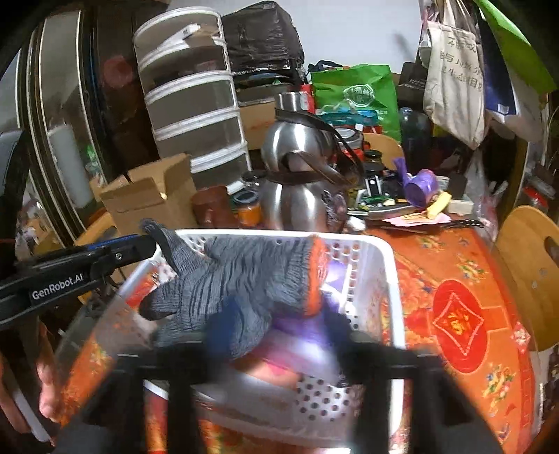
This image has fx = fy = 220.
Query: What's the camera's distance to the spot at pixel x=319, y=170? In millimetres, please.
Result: Around 287 millimetres.
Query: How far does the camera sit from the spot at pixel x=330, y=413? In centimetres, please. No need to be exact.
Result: 17 centimetres.
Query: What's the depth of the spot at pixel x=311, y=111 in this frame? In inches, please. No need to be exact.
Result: About 34 inches from the camera.
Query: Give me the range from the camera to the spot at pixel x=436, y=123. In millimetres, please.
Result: Roughly 473 millimetres.
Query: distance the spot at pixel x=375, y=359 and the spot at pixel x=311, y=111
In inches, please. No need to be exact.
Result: That's roughly 41 inches.
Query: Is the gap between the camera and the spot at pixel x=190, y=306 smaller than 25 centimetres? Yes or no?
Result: Yes.
